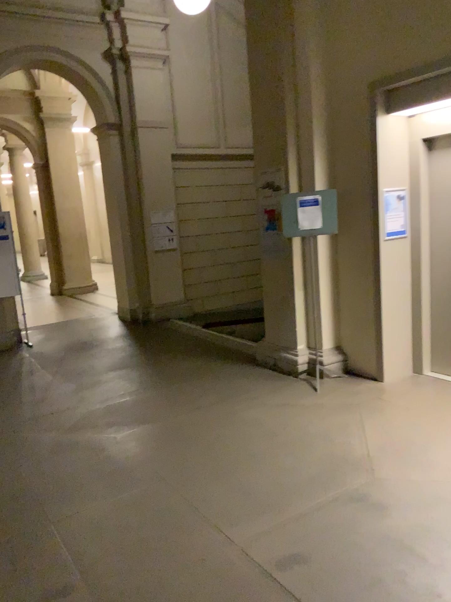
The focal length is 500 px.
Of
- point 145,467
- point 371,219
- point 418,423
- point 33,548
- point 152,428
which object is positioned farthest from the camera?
point 371,219

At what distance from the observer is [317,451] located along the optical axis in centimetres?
341

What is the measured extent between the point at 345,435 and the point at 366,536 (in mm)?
1138

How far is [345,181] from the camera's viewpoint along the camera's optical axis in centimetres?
474

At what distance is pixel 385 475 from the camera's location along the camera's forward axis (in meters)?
3.05

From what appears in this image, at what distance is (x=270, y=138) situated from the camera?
498 cm

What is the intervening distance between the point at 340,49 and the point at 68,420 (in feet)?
13.4

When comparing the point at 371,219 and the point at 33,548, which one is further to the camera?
the point at 371,219

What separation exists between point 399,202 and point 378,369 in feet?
5.13

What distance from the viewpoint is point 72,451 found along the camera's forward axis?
12.1ft

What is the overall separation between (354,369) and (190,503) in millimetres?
2567

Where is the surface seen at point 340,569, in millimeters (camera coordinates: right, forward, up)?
(538, 2309, -1272)

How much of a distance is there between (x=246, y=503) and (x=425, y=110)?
11.6ft

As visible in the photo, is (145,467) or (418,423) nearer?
(145,467)

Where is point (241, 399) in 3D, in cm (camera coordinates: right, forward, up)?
(16, 452, -95)

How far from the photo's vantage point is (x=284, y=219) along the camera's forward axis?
4879mm

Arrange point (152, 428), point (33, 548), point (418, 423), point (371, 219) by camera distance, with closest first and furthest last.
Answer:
1. point (33, 548)
2. point (418, 423)
3. point (152, 428)
4. point (371, 219)

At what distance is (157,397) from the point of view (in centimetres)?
471

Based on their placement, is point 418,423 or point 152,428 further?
point 152,428

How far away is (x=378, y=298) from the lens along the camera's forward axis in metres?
4.60

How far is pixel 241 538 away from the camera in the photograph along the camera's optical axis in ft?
8.44

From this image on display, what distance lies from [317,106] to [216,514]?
3.70m

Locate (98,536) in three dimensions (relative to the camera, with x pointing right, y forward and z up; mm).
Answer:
(-678, 2686, -1302)
